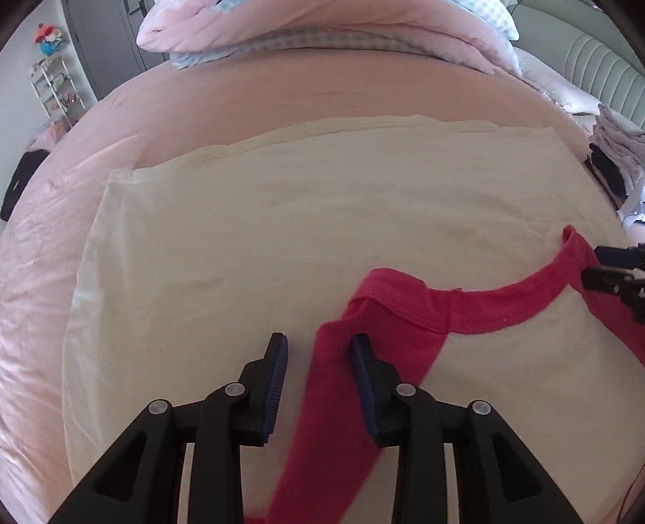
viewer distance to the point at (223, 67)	42.1 centimeters
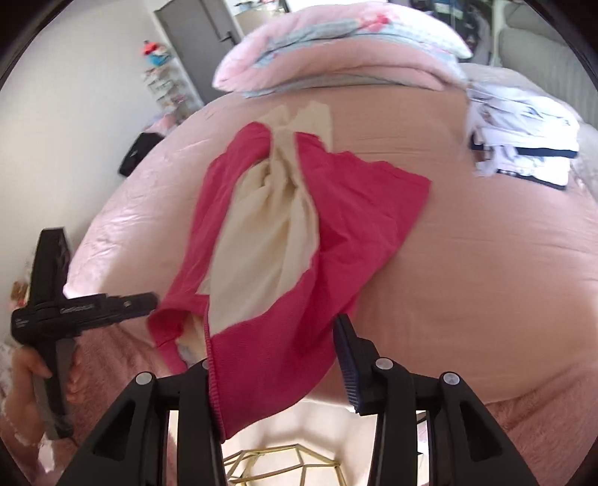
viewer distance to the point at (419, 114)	42.8 centimeters
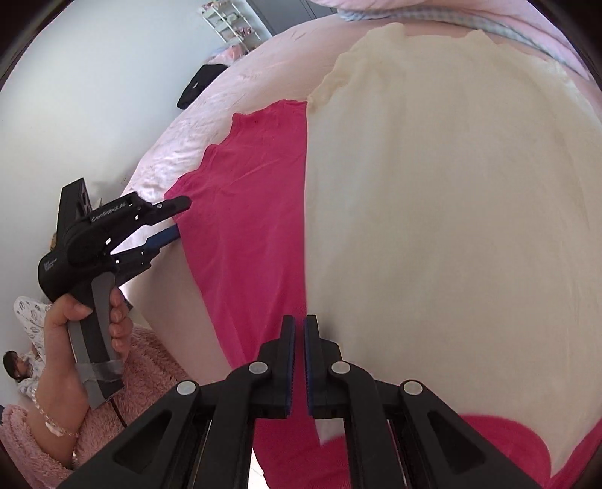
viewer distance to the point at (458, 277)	10.3 centimeters
